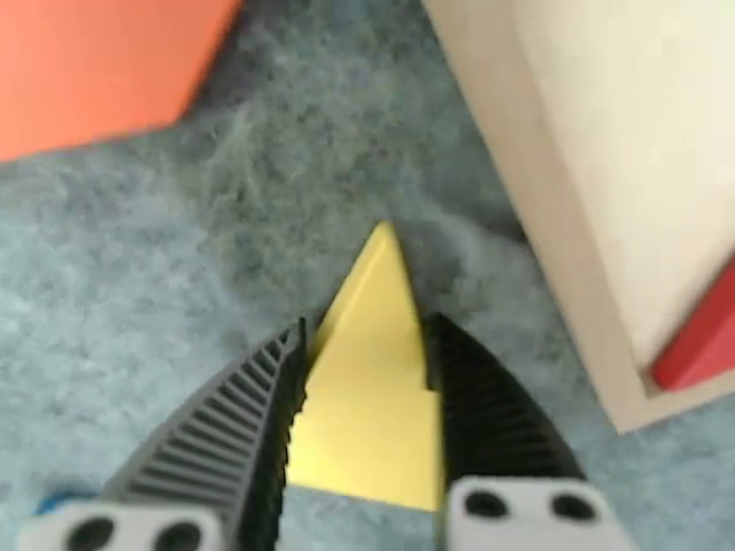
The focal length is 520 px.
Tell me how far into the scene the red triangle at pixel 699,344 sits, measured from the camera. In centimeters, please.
10.9 cm.
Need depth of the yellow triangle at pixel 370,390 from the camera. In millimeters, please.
115 mm.
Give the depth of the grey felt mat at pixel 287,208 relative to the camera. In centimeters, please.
9.8 cm.
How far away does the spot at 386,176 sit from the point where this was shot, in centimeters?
9.4 cm.
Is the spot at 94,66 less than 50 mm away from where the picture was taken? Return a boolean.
False
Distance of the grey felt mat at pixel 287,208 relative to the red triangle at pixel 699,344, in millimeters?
89 mm.
